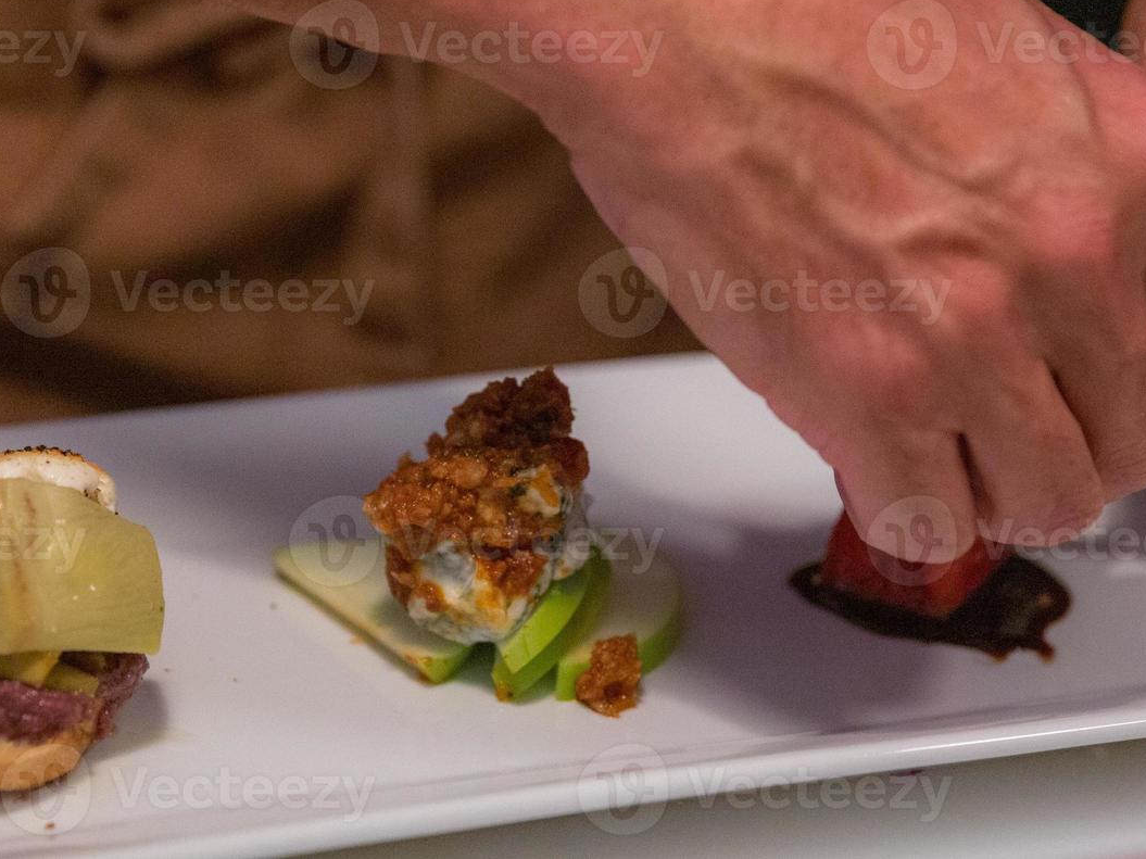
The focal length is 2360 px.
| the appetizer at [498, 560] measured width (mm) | 56 |
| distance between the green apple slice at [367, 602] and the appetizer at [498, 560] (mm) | 29 |
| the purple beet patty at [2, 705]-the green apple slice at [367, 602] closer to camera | purple beet patty |
